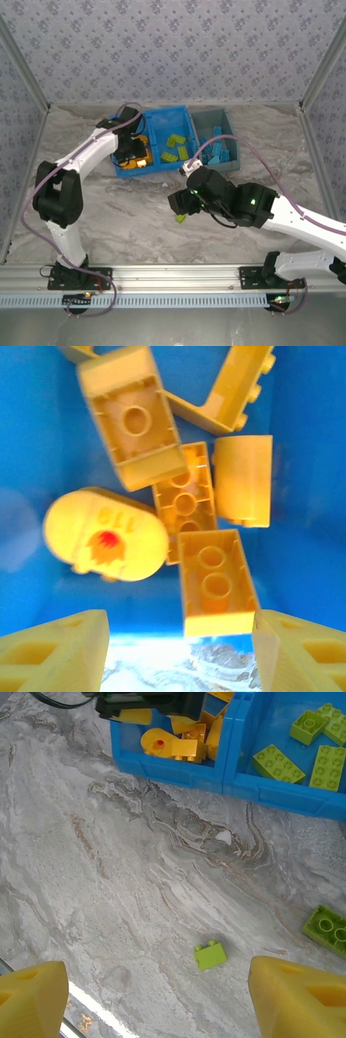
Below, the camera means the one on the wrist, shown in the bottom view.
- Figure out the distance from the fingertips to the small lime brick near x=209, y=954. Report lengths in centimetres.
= 21.2
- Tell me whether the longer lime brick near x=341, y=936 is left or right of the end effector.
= right
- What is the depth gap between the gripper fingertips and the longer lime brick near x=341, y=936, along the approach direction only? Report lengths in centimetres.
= 15.7
